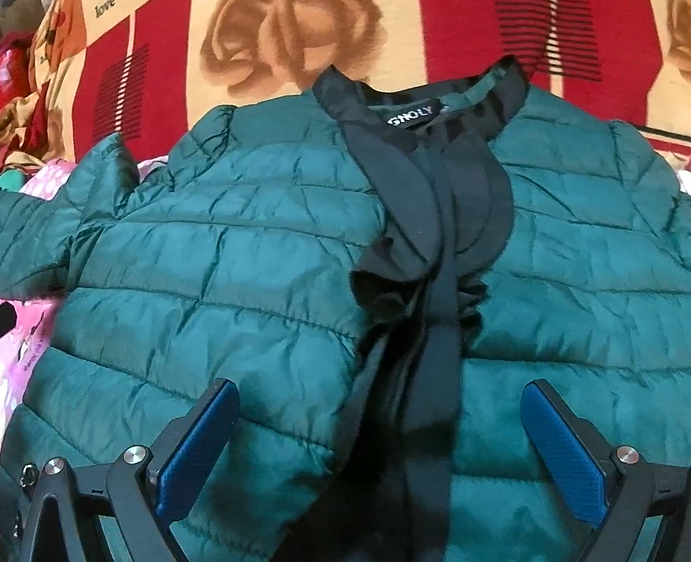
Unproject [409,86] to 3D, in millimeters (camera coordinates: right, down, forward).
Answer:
(54, -176, 264)

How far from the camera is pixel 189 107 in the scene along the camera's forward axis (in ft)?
1.06

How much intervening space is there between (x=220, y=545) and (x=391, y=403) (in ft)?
0.28

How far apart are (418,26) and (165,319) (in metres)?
0.31

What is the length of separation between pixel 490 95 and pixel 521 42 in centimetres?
8.5

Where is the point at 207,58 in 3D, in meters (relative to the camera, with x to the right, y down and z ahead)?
(-0.161, -0.249, 0.295)

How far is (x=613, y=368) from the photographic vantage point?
0.358ft

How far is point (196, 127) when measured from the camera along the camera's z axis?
11.11 inches

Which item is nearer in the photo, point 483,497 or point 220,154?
point 483,497

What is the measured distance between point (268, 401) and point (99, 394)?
0.10 meters

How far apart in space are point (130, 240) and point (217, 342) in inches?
4.38

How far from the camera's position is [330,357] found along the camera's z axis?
133mm

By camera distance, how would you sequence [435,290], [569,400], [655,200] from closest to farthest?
[569,400]
[435,290]
[655,200]

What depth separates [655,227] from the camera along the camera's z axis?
152 millimetres

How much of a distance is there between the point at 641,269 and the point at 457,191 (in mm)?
125

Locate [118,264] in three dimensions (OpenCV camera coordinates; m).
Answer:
(-0.144, -0.011, 0.178)

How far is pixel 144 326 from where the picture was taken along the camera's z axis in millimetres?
148

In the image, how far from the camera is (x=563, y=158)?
201mm

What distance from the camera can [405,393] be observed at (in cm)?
11.4

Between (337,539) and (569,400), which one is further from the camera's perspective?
(569,400)

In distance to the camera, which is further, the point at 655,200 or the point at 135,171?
the point at 135,171

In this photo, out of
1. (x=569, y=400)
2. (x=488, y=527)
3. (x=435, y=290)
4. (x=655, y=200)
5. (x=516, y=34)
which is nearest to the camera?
(x=488, y=527)

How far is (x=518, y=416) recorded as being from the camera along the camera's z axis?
0.10 m
